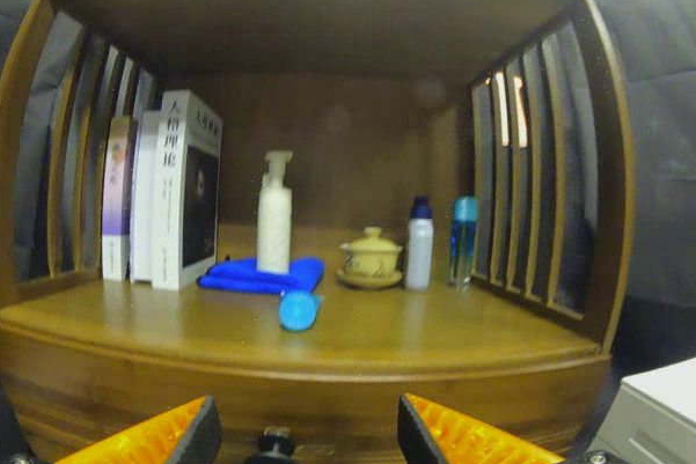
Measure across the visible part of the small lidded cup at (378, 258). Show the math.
True span ~ 7.4 cm
Edges: (343, 258), (400, 258)
Apparent span = 400 - 343 = 57 px
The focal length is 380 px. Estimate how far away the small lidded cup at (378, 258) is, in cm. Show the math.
Depth = focal length * true span / apparent span = 380 * 7.4 / 57 = 49.3 cm
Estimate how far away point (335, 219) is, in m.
0.598
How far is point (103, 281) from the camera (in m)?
0.428
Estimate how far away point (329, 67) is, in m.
0.534
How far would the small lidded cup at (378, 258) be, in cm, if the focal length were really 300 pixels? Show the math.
Depth = focal length * true span / apparent span = 300 * 7.4 / 57 = 38.9 cm
